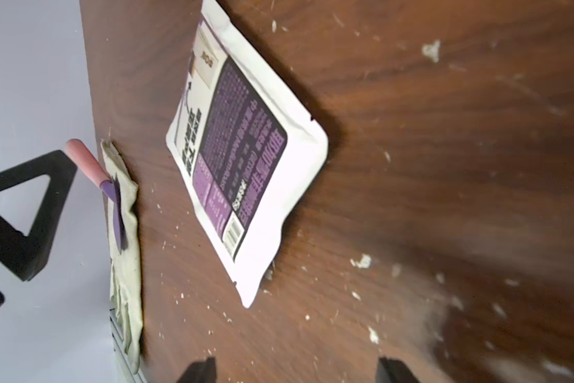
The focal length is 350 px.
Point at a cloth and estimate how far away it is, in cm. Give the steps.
Position in the image: (125, 261)
Endpoints: (118, 152), (133, 372)
Size in pixels = sqrt((133 - 118)**2 + (372 - 152)**2) = 221 px
Physical size ~ 28.0 cm
Distance = focal length * physical size / size in pixels = 350 * 28.0 / 221 = 44.3 cm
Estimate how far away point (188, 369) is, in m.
0.087
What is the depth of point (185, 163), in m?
0.214
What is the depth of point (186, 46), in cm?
21.5
